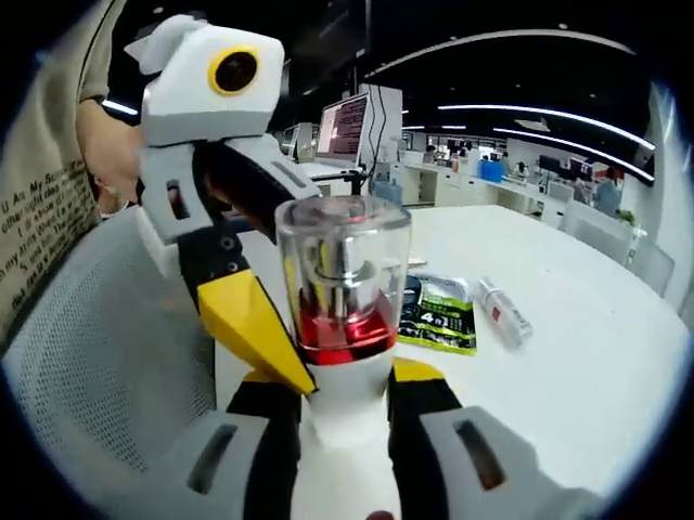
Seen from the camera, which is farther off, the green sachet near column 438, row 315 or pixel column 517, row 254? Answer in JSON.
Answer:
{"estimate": "pixel column 517, row 254"}
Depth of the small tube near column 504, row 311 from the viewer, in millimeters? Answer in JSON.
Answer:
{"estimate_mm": 217}
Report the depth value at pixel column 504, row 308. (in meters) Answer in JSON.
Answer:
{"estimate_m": 0.220}
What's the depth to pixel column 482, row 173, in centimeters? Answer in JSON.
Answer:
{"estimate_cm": 231.0}
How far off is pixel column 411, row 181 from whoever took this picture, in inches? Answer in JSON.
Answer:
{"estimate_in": 137.4}
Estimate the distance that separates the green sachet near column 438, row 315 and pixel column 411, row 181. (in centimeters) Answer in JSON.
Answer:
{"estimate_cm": 364.4}
